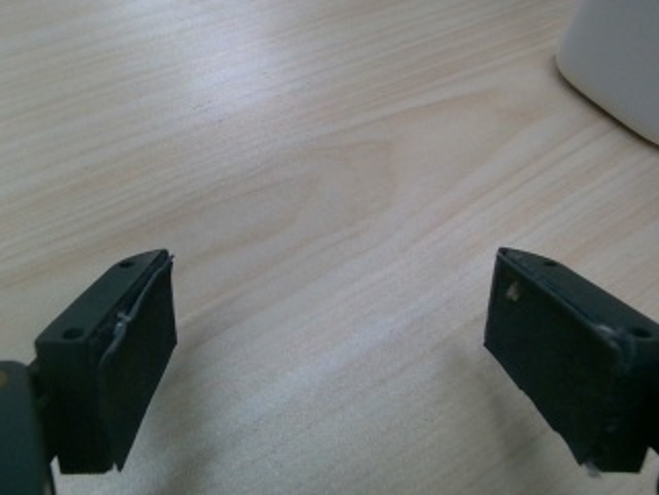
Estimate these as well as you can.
Query: Which is nearest the camera out of the spot at pixel [447, 201] and the spot at pixel [167, 473]?
Result: spot at pixel [167, 473]
Query: how far behind the spot at pixel [128, 326], depth-wise, is the spot at pixel [19, 339] in mm?
Result: 38
Query: What's the depth to the spot at pixel [524, 73] in mm?
Result: 175
Query: Of the spot at pixel [604, 351] and the spot at pixel [213, 304], which one is farther from the camera?
Result: spot at pixel [213, 304]
